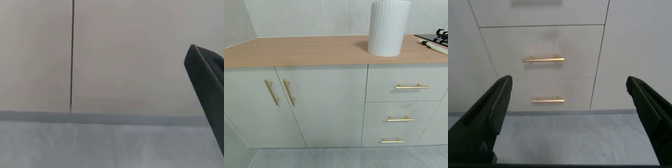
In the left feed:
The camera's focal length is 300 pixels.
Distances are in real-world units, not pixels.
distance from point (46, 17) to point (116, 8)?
Close to 13.9 cm.

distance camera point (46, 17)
58.6 cm.

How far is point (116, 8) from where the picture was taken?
It's roughly 59.1 cm from the lens.

